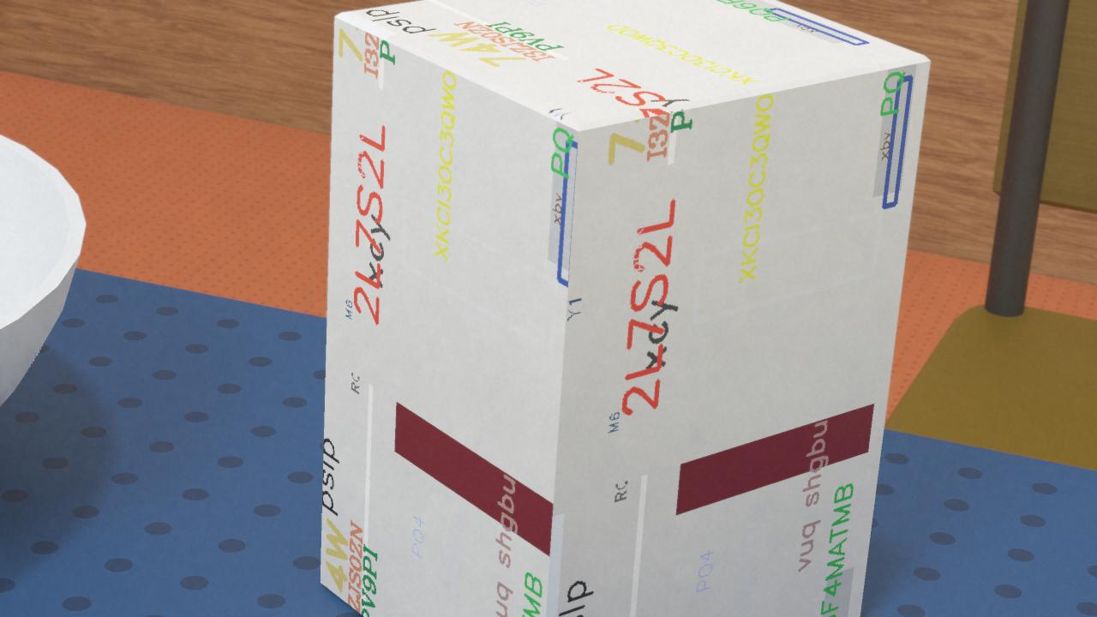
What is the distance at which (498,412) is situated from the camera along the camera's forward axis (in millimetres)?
393

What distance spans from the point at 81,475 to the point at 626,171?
6.57 inches

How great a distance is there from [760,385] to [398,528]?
70 millimetres

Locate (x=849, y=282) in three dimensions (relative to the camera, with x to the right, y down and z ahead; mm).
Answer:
(51, -4, 413)

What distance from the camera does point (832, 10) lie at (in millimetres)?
3009

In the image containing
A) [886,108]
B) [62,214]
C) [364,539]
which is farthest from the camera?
[62,214]

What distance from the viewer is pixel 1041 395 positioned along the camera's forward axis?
62.20 inches

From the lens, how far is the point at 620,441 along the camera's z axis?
0.391 meters

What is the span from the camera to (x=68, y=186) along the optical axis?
48.5 cm

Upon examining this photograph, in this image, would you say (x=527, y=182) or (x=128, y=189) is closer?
(x=527, y=182)

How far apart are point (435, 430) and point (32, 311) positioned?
0.078 metres

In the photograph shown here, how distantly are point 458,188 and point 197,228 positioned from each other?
2646mm

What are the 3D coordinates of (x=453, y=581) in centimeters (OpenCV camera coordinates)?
(-1.6, 4.7, 41.5)

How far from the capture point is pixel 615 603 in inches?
15.91

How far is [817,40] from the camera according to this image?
410 millimetres

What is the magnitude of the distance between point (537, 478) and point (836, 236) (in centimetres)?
6.6

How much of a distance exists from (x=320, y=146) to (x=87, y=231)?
17.35 inches

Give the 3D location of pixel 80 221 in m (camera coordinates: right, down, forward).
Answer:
(-0.090, -0.017, 0.468)

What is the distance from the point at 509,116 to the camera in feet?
1.229

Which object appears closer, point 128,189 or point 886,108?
point 886,108

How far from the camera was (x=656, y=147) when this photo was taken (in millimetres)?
373

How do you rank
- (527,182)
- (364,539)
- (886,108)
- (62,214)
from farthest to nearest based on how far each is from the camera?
1. (62,214)
2. (364,539)
3. (886,108)
4. (527,182)

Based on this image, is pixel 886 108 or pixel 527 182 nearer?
pixel 527 182
